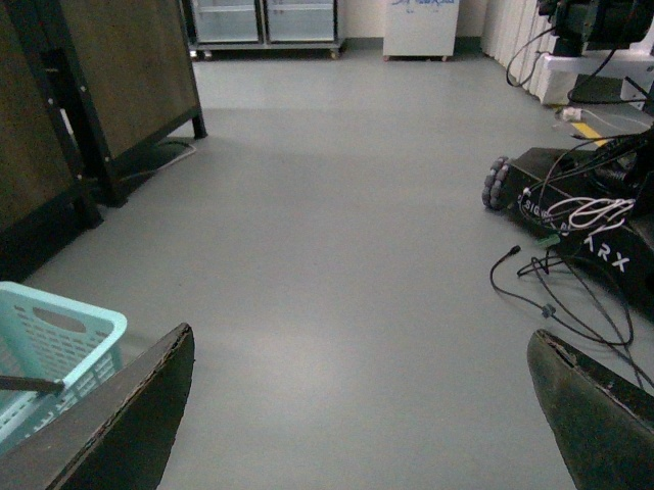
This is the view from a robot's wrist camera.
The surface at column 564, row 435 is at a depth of 86mm.
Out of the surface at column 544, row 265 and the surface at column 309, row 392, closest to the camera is the surface at column 309, row 392.
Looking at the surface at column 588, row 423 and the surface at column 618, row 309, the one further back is the surface at column 618, row 309.
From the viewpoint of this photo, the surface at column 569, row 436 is 85mm away.
